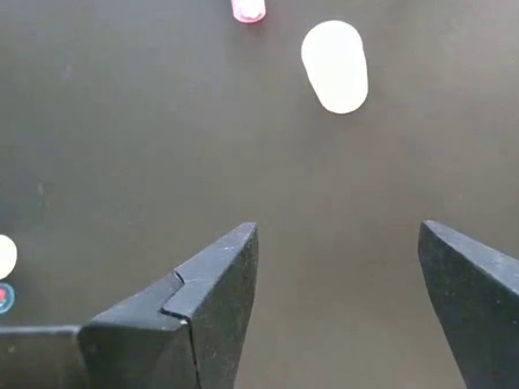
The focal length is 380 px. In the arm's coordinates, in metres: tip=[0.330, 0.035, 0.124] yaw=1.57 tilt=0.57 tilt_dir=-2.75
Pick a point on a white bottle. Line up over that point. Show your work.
White bottle: pixel (335, 65)
Going straight down, the gripper lands at: (380, 243)
Error right in the picture ≈ -0.017 m
Error up in the picture ≈ 0.090 m
Picture right, in the arm's axes = (cos(yaw), sin(yaw)) = (cos(1.57), sin(1.57)) = (0.001, 1.000)
Picture up, in the arm's axes = (-sin(yaw), cos(yaw)) = (-1.000, 0.001)
Move = error right × picture right + error up × picture up = -0.017 × (0.001, 1.000) + 0.090 × (-1.000, 0.001) = (-0.090, -0.017) m
New position = tip + move = (0.330, 0.035) + (-0.090, -0.017) = (0.240, 0.018) m
Distance to move = √((-0.090)² + (-0.017)²) = 0.092 m
Lined up already (within 0.02 m)? 0.092 ≥ 0.02, so no
